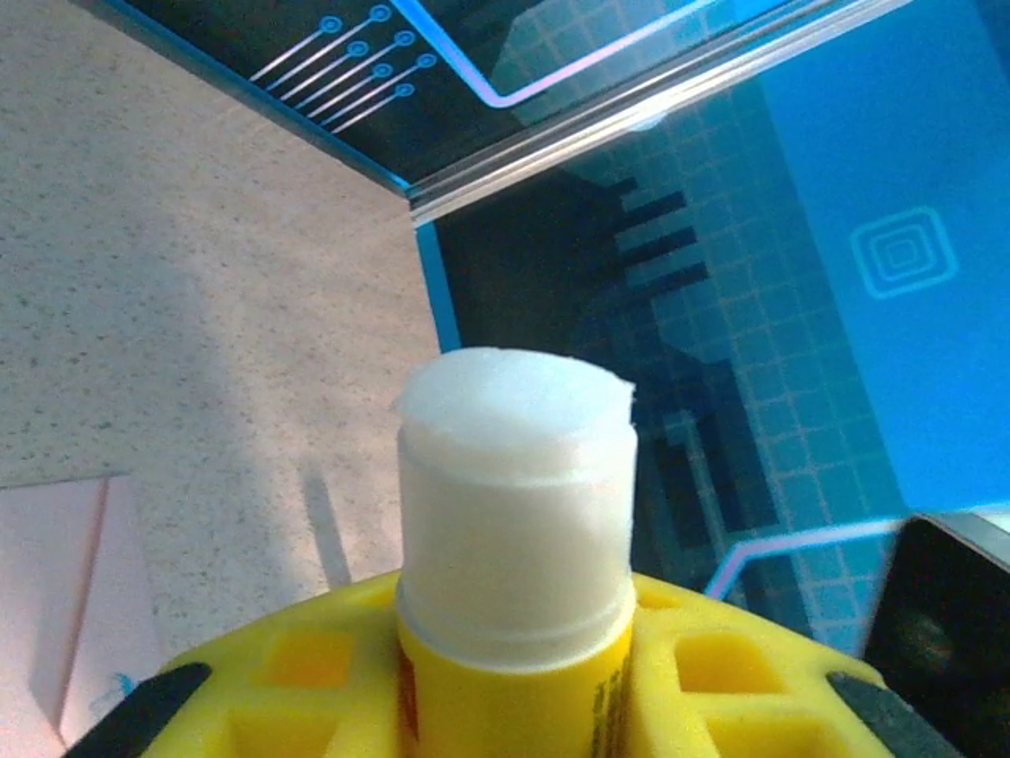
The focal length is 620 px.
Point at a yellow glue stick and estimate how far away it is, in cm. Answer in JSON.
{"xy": [516, 438], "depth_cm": 5.0}
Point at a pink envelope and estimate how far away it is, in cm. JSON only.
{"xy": [79, 638], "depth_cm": 29.3}
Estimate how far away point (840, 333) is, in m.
0.602
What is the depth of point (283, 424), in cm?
45.6
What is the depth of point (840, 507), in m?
0.591
